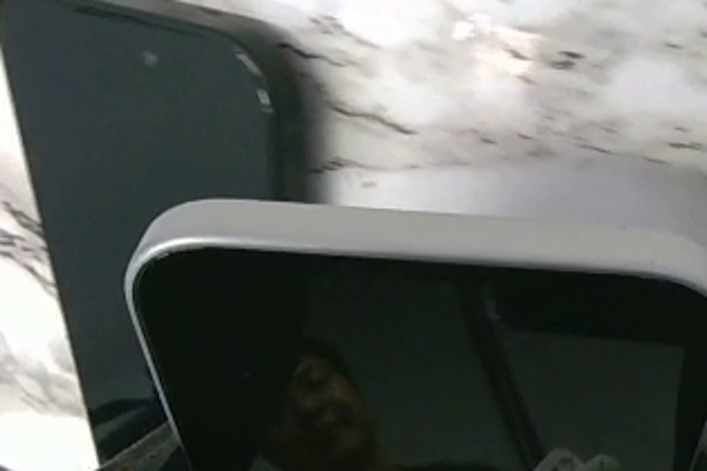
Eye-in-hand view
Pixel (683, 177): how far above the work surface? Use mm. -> Approximately 0 mm
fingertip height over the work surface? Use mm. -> Approximately 20 mm
